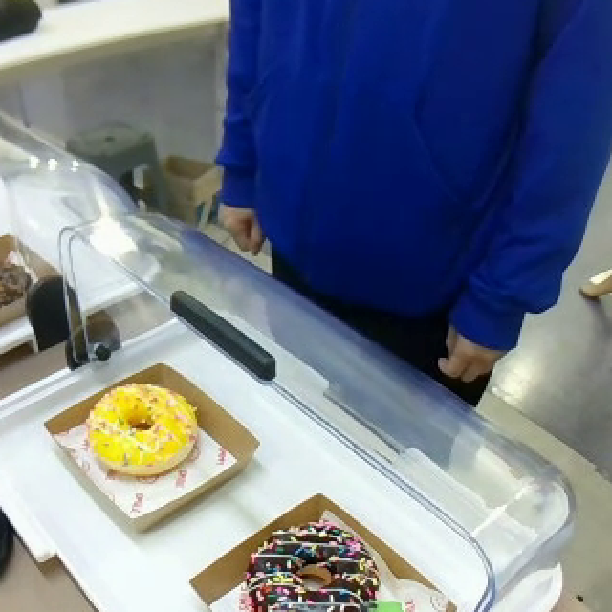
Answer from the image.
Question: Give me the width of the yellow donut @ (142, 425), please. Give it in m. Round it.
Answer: Probably around 0.09 m.

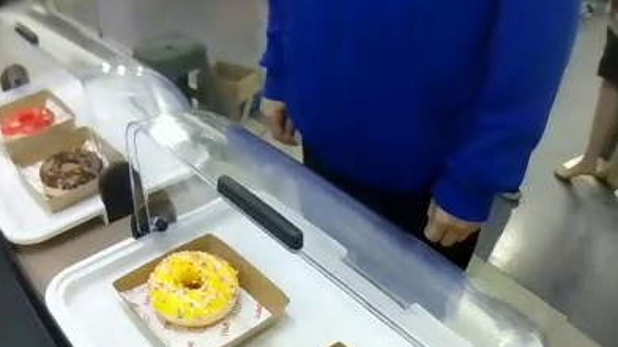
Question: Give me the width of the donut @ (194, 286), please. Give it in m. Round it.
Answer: Probably around 0.09 m.

